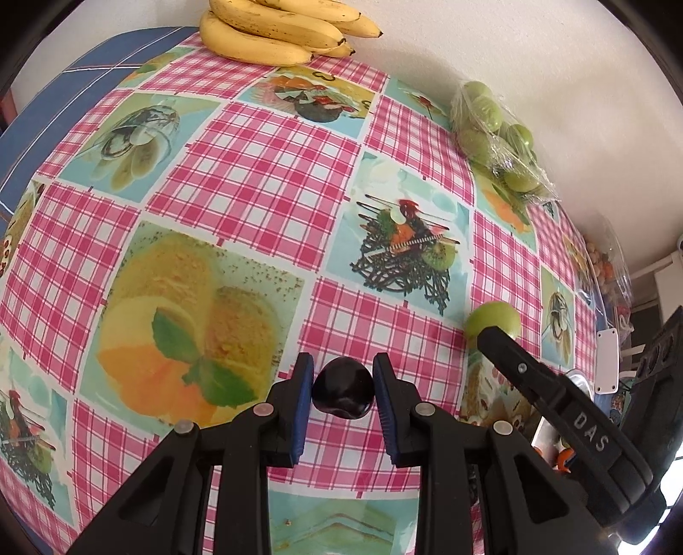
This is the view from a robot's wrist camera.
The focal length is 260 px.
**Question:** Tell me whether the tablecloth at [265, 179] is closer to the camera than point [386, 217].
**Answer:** Yes.

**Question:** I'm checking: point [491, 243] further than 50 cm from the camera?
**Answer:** No.

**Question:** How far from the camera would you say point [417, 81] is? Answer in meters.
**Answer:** Approx. 0.274 m.

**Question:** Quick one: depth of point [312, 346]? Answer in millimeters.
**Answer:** Approx. 146 mm.

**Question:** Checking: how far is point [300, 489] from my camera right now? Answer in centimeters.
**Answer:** Approx. 11.9 cm.

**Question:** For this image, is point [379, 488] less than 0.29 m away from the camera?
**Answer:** Yes.

